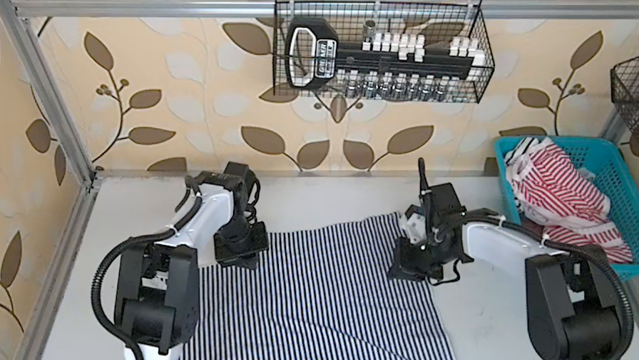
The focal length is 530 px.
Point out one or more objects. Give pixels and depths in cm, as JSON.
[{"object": "black white tool rack", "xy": [379, 66], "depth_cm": 85.8}]
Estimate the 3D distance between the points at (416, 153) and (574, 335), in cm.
69.2
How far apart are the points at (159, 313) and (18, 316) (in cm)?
50.9
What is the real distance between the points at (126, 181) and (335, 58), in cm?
62.1
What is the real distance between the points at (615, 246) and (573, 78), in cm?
34.8
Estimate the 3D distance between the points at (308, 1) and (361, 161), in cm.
42.2
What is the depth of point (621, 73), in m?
0.867
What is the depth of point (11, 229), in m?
0.991
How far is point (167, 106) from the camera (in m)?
1.115
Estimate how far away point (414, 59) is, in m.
0.837
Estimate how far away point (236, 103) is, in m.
1.111
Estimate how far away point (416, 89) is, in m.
0.897
